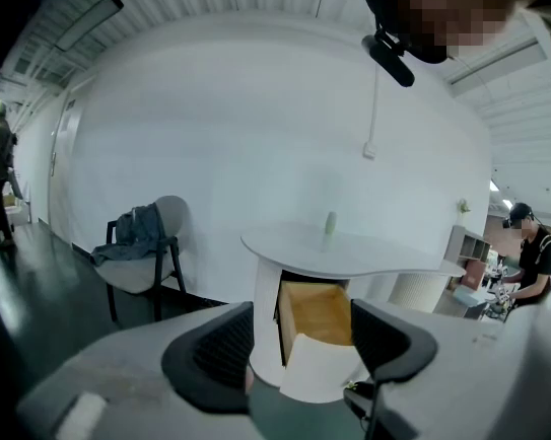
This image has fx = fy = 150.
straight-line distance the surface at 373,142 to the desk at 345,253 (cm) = 83.5
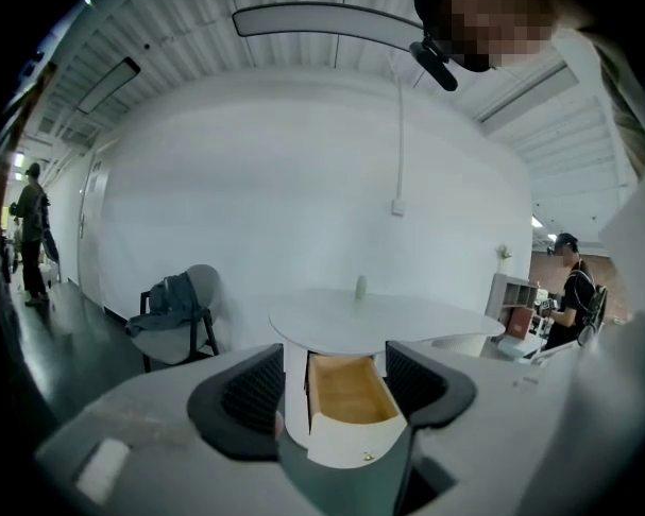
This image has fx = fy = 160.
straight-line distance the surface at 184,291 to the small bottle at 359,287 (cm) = 108.7
